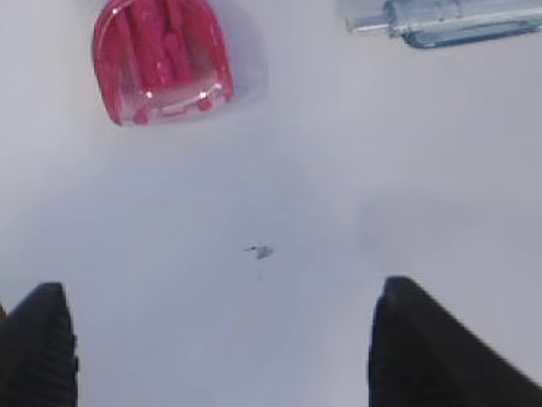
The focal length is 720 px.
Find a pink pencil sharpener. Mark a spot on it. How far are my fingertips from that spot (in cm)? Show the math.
Where the fingertips would meet: at (217, 300), depth: about 12.1 cm
Pink pencil sharpener: at (160, 60), depth: about 19.8 cm
Ahead = object depth - fingertip depth = 19.8 - 12.1 = 7.7 cm
Right of the fingertips: about -1.6 cm
Down from the fingertips: about -5.0 cm
Total distance = sqrt(ahead^2 + right^2 + down^2) = sqrt(7.7^2 + (-1.6)^2 + (-5.0)^2) = 9.3 cm
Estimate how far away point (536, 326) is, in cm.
24.3
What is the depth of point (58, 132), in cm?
22.0
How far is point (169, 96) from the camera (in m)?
0.201
